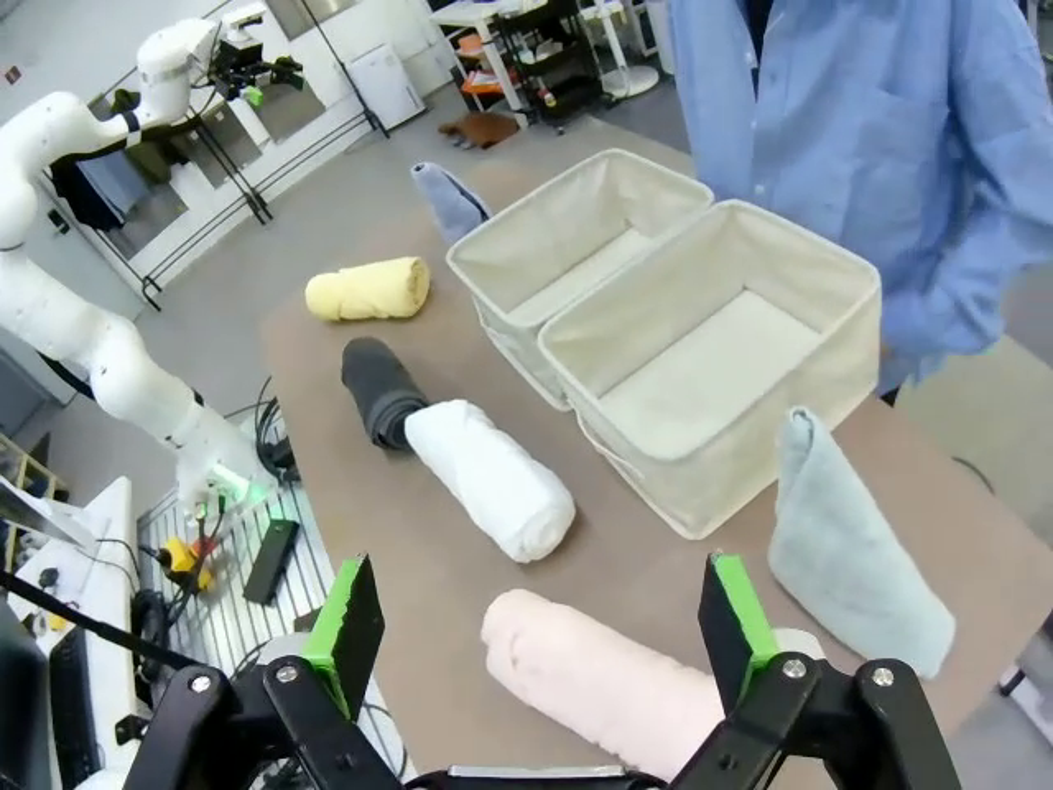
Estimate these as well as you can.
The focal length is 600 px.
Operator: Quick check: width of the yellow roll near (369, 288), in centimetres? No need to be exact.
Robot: Maybe 9 centimetres.
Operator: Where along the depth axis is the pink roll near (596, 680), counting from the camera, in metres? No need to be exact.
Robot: Its depth is about 0.43 metres.
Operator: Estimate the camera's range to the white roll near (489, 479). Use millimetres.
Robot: Approximately 578 millimetres.
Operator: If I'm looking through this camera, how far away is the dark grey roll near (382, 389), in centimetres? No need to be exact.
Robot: That's 72 centimetres.
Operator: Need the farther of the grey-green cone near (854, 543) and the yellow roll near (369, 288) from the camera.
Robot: Farther: the yellow roll
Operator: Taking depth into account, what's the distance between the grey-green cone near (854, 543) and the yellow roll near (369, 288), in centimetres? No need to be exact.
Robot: 77 centimetres or so.
